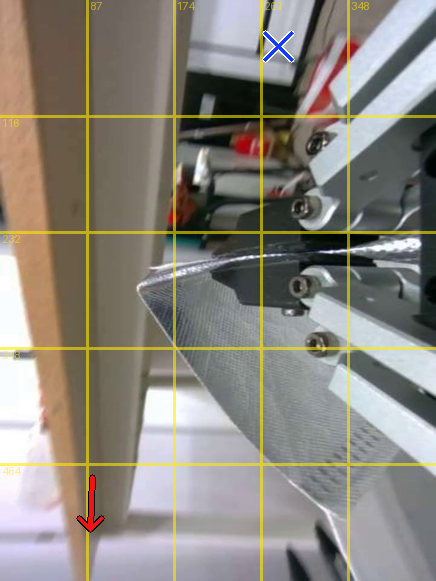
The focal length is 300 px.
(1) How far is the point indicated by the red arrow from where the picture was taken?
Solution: 54.0 centimeters.
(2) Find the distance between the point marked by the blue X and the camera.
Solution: 233.0 centimeters.
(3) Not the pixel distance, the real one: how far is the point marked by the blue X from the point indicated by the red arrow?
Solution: 302.7 centimeters.
